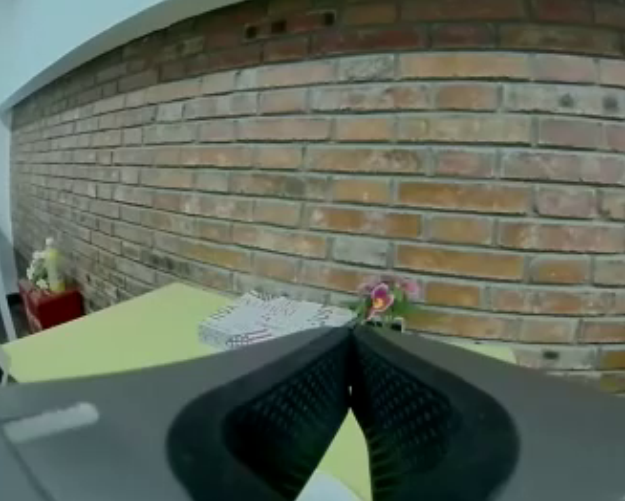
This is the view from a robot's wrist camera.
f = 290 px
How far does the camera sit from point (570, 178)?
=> Roughly 354 millimeters from the viewpoint.
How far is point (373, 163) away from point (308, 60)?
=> Best guess: 252 millimeters.
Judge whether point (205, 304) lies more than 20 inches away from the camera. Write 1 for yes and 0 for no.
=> 1
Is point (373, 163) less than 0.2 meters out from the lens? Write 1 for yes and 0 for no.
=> 0
